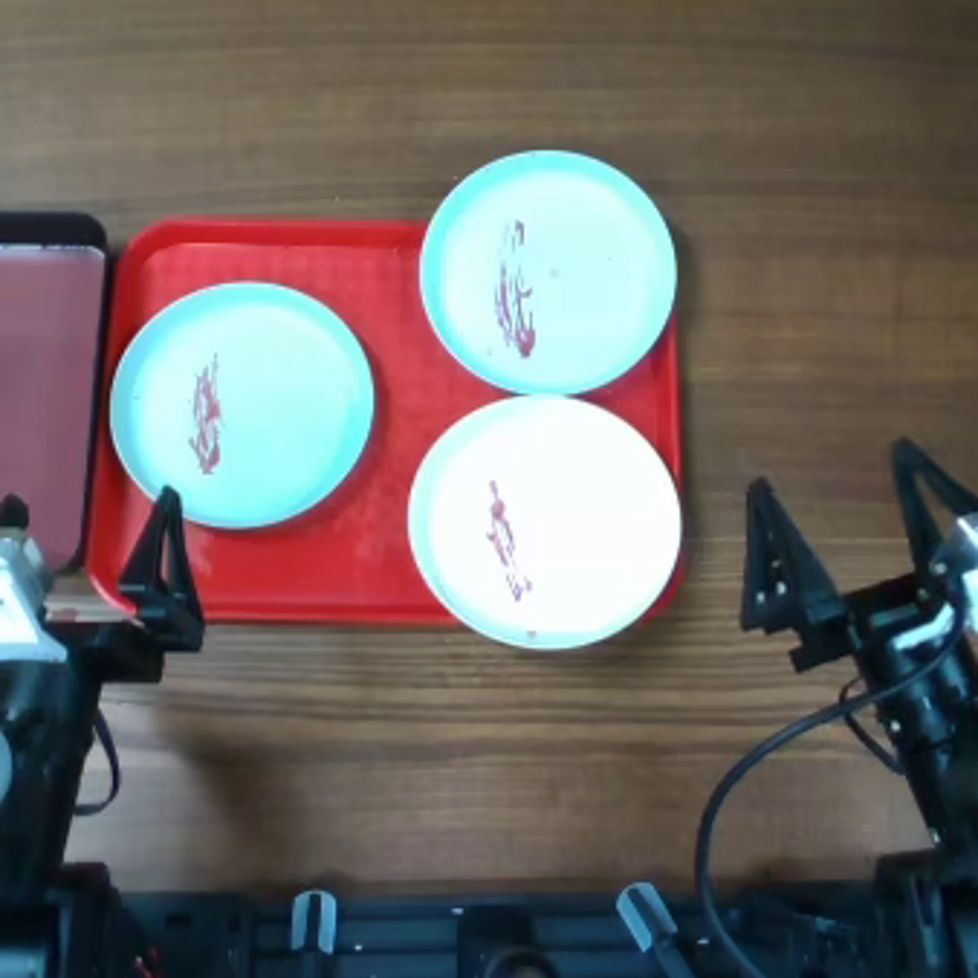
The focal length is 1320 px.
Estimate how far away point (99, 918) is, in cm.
69.7
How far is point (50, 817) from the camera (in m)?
0.659
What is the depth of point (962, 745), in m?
0.627
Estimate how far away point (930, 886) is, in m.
0.644
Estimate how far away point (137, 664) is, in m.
0.699
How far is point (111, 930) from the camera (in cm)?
69.7
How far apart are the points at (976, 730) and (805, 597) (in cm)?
9.9
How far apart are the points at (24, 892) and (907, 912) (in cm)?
43.4
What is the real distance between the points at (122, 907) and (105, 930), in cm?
2.7
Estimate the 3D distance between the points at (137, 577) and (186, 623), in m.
0.044
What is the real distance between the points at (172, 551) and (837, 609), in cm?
35.6
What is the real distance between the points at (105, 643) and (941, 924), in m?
0.435
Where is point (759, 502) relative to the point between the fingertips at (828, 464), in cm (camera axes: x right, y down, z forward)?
-4.4, 2.0, -2.4
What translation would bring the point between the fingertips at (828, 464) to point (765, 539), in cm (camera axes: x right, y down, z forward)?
-3.9, 4.0, -1.8
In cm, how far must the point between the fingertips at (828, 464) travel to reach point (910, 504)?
5.9
